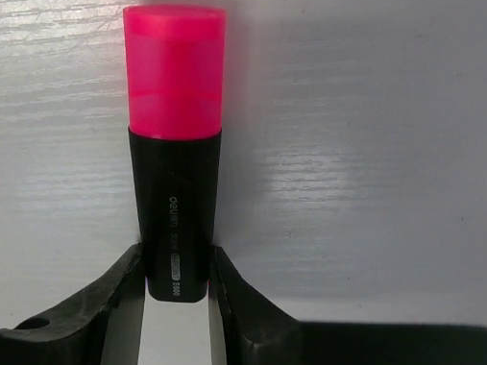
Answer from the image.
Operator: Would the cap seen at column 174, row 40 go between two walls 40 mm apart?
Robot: Yes
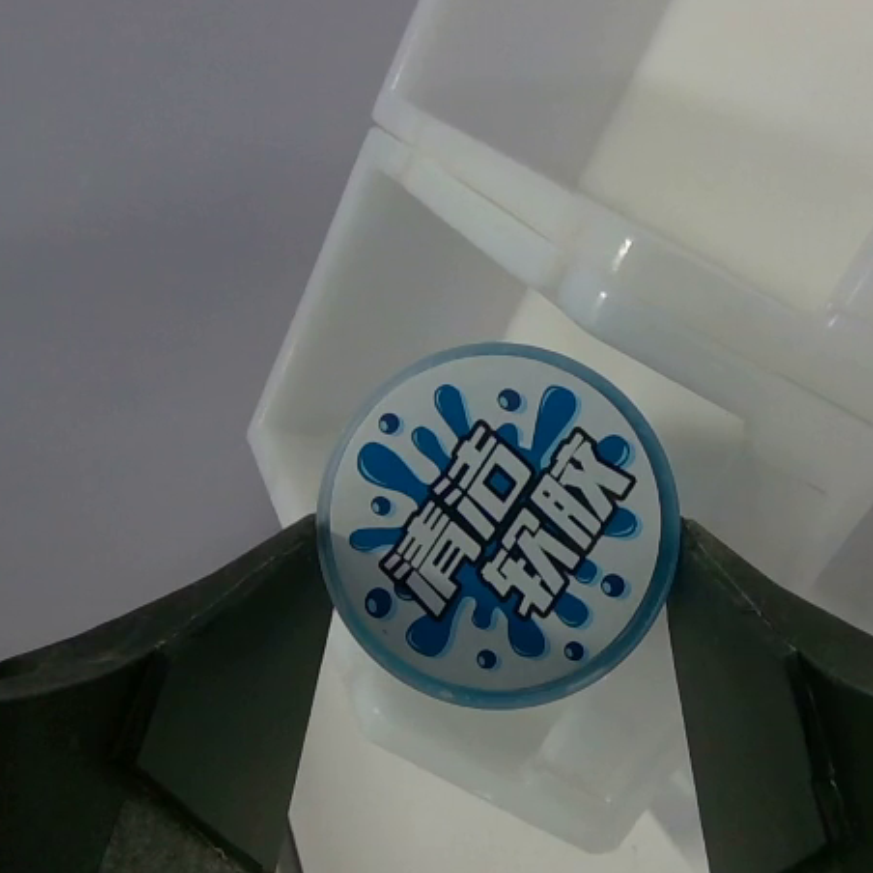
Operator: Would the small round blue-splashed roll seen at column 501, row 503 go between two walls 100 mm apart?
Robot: Yes
